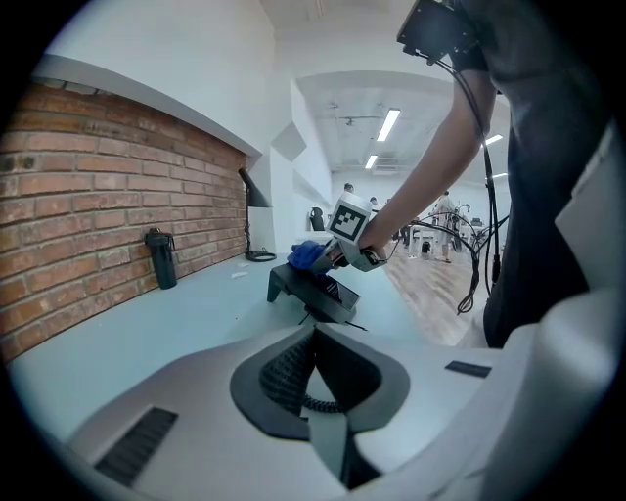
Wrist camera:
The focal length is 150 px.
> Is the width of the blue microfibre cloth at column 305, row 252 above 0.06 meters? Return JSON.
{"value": true}
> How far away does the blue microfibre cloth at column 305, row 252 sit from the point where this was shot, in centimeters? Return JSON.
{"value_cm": 34.1}
